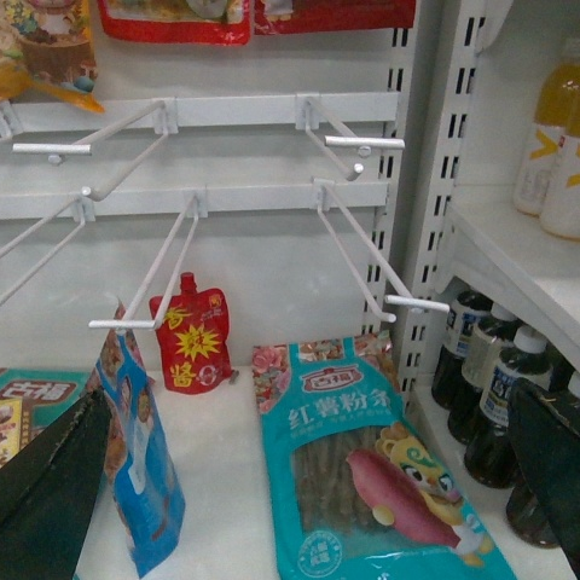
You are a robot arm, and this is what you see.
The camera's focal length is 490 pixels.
> In gripper-forward terms, how far away is the teal packet at [367, 508] from the tips, in centimetres? A rough figure will do. Tell me briefly.
22 centimetres in the pointing direction.
> The teal packet at [367, 508] on the left side of the tool?
No
> Does the hand have to go higher or lower in its camera image to point at the teal packet at [367, 508]? Tell me briefly.
Down, as the camera sees it.
